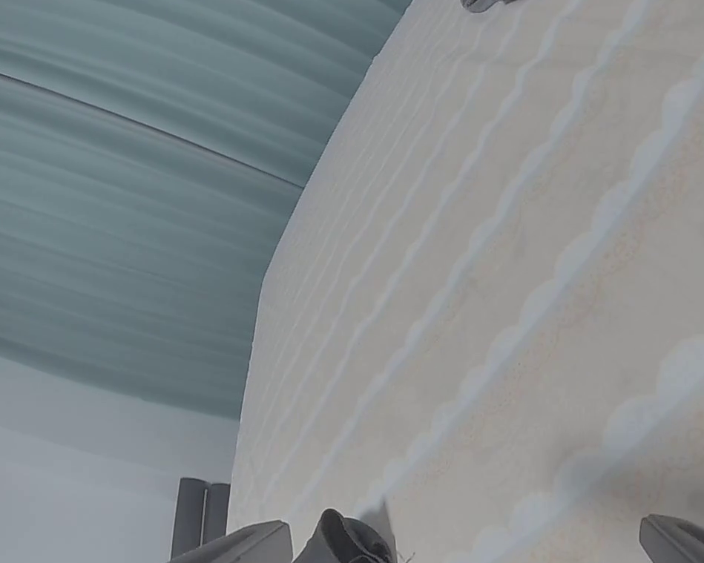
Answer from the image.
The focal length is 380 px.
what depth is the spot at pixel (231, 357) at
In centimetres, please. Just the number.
218.2
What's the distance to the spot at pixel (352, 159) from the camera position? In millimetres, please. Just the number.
721
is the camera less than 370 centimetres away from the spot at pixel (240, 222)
Yes.
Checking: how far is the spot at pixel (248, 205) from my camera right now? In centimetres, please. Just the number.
170.9
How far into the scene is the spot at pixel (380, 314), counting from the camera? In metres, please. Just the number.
0.334
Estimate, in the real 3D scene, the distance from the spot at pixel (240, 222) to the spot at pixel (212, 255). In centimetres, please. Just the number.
22.5
